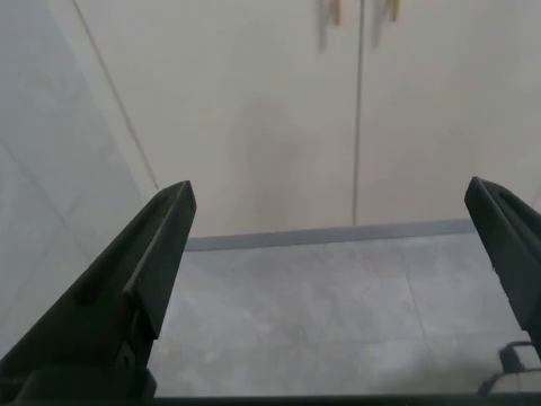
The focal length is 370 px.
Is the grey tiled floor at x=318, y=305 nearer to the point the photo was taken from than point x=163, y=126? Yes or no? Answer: no
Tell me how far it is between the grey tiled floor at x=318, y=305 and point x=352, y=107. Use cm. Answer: about 43.6 centimetres
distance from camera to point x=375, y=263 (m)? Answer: about 0.867 metres
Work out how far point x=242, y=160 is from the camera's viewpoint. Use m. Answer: about 0.696 metres
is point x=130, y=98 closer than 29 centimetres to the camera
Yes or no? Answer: no
